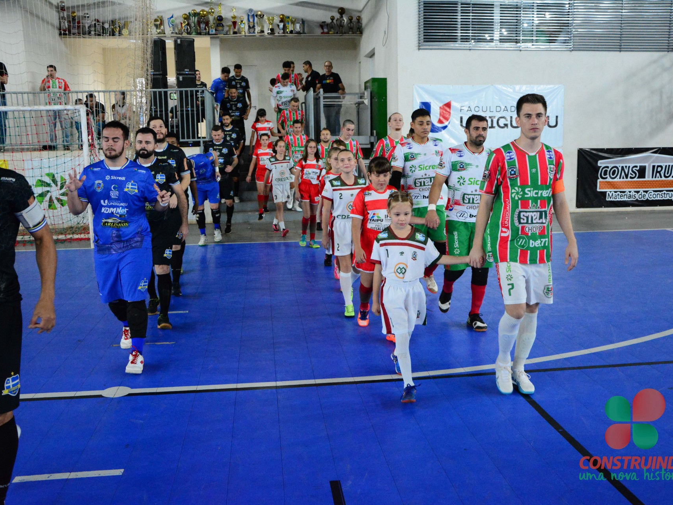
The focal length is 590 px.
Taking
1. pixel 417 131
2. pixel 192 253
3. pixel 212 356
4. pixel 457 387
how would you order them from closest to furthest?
pixel 457 387 → pixel 212 356 → pixel 417 131 → pixel 192 253

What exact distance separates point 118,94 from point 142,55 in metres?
1.05

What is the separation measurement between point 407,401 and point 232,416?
4.15ft

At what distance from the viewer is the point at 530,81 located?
48.3 ft

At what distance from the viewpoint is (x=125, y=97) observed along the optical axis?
13130mm

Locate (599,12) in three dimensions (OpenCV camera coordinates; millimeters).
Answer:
(6636, -6054, 14759)

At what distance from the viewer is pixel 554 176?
4.17 metres

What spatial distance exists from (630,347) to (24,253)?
9.92 meters

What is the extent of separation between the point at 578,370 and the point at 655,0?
13902 mm

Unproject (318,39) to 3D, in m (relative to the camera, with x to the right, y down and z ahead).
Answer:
(-0.60, -7.21, 19.84)

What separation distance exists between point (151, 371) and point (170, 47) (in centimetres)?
1806

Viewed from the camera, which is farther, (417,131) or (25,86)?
(25,86)

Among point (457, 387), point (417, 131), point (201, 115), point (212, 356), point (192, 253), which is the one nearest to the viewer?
point (457, 387)

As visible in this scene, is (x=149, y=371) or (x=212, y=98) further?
(x=212, y=98)

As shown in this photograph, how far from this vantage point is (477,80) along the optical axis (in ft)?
47.6

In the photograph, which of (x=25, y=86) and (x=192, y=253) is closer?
(x=192, y=253)

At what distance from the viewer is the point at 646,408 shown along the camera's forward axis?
4.19m

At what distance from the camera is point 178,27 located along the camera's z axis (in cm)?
1844

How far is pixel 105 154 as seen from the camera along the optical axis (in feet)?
15.8

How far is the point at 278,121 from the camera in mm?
15963

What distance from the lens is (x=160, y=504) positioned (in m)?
3.10

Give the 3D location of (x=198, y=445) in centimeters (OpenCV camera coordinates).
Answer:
(-89, 124, 375)

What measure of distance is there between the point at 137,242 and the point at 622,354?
4.31m
